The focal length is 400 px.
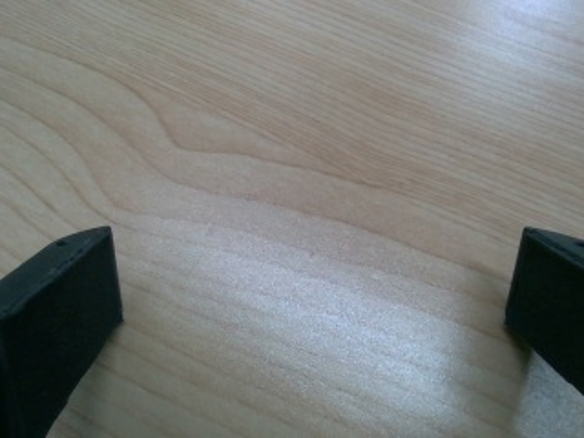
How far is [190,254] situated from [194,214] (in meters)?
0.01

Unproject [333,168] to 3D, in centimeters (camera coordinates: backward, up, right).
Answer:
(-11.6, 1.5, 1.2)

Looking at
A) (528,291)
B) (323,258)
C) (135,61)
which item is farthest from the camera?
(135,61)

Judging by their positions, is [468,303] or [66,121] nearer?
[468,303]

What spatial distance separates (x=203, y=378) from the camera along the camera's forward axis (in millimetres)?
89

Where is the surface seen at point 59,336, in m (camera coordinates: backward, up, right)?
(-0.064, -0.020, -0.039)

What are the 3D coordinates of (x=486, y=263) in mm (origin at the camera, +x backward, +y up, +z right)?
(-105, -12, 50)

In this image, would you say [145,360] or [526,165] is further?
[526,165]

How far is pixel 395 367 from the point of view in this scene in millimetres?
92

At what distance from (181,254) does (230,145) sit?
0.04 m

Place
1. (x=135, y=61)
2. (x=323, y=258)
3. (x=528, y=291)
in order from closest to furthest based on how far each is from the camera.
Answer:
(x=528, y=291) < (x=323, y=258) < (x=135, y=61)

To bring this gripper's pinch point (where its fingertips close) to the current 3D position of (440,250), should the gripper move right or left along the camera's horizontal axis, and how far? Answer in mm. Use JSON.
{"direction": "right", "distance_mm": 35}

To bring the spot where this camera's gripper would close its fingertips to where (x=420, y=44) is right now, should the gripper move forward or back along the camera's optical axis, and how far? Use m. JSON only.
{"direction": "forward", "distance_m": 0.028}

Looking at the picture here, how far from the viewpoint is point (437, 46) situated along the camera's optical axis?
0.14 meters

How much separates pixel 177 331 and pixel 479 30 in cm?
14.4

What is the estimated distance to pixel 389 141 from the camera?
0.12 metres

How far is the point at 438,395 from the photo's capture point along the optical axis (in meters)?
0.09

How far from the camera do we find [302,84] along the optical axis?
0.13 m

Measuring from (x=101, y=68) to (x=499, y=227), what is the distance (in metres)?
0.13

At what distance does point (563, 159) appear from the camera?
0.12m

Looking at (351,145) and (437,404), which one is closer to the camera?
(437,404)

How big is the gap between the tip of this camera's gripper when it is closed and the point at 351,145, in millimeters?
34

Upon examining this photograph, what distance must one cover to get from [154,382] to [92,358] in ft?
0.07

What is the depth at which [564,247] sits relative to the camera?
0.07 metres

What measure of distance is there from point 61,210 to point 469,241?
0.366 ft

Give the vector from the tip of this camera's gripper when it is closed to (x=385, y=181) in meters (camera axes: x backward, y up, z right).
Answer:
(-0.002, 0.019, 0.022)

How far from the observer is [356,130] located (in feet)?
0.40
